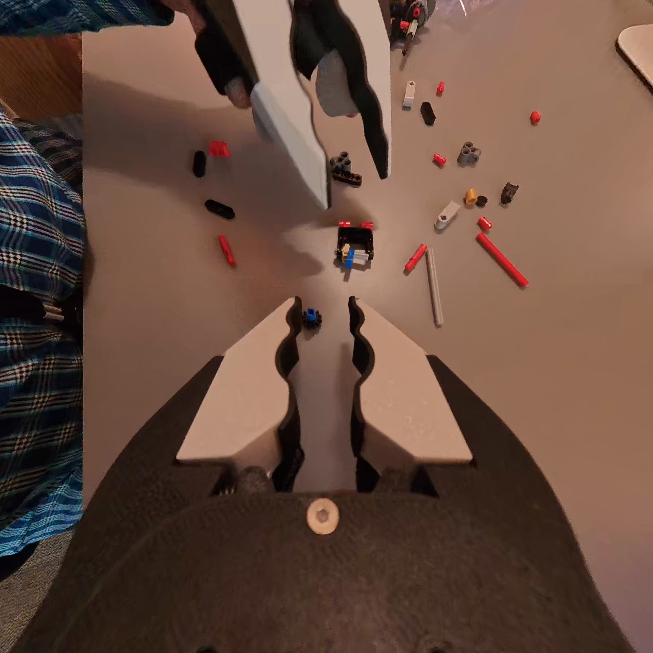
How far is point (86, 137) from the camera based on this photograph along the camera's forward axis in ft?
0.753

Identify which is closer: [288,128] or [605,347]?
[288,128]

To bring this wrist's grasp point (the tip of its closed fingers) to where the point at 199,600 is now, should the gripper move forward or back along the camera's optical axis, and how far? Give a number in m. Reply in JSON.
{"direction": "back", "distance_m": 0.112}

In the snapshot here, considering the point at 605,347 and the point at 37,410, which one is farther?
the point at 605,347

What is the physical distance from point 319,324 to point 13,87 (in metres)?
0.774

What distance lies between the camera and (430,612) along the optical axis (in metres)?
0.039

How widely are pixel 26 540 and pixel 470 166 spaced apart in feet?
1.622

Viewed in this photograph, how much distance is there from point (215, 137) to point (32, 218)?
146mm

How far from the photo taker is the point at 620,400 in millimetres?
163

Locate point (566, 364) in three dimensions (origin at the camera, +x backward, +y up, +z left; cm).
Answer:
(-17.0, -2.4, -14.9)

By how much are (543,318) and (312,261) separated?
0.159 meters

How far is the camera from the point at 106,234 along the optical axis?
0.656ft

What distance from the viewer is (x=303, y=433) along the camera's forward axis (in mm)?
158

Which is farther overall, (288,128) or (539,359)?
(539,359)

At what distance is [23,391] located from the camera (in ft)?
0.445

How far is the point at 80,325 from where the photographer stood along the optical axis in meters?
0.178

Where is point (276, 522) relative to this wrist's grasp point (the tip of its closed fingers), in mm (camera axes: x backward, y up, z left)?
(104, -49, 9)

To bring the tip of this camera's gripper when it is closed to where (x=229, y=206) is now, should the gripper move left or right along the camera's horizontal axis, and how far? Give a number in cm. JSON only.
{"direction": "left", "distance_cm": 7.4}

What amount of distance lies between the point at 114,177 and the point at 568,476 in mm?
368

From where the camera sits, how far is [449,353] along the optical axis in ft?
0.566

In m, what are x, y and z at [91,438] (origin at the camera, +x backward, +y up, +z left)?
(-0.156, -0.064, 0.134)

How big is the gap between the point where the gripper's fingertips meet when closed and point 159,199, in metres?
0.163

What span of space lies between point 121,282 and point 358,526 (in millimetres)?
213

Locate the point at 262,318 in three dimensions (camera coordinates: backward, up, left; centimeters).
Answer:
(-18.0, 0.5, 4.2)

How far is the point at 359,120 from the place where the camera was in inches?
9.38

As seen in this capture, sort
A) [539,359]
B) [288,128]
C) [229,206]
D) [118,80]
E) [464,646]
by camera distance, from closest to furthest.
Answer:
[464,646] → [288,128] → [539,359] → [229,206] → [118,80]

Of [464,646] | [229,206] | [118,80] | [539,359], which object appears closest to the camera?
[464,646]
